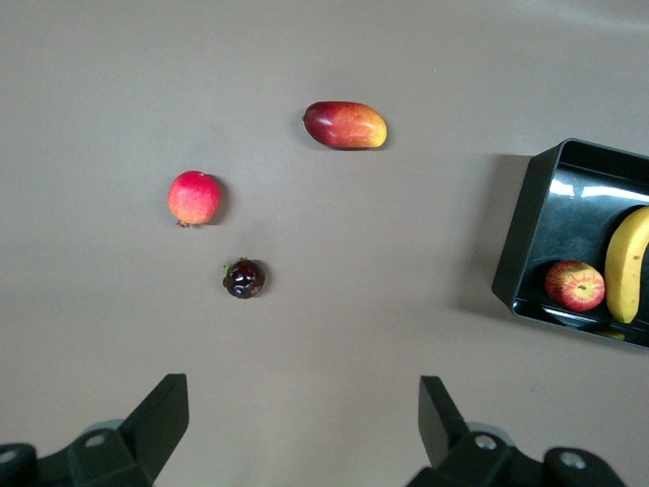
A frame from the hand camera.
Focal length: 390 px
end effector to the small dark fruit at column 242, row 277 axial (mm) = 429
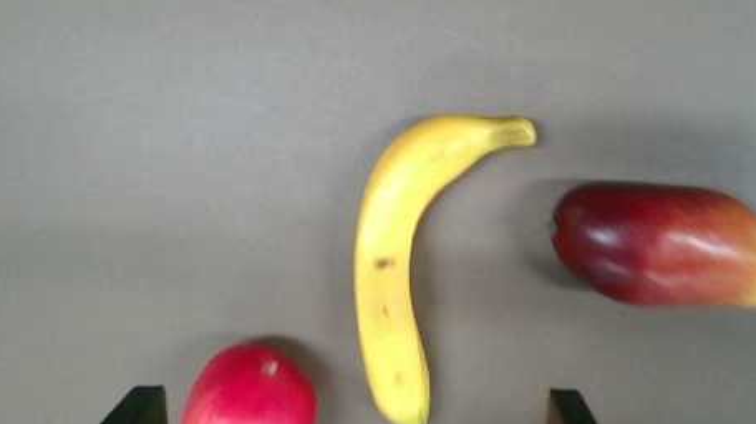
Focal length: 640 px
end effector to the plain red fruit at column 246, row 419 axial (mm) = 168
